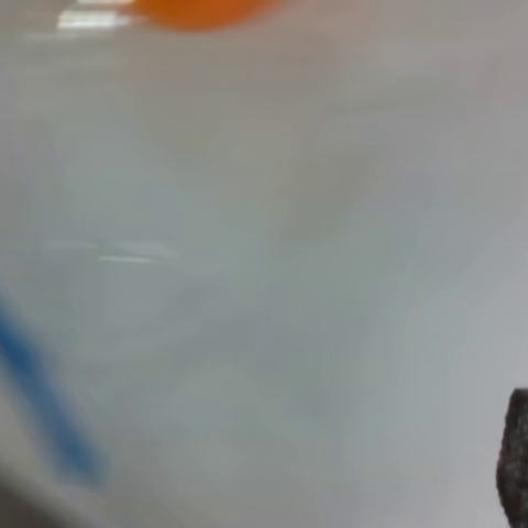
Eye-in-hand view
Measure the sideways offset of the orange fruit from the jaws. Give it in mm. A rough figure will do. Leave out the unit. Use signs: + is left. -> 9
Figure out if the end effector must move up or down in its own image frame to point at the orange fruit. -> up
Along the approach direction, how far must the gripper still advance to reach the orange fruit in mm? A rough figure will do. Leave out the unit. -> 180
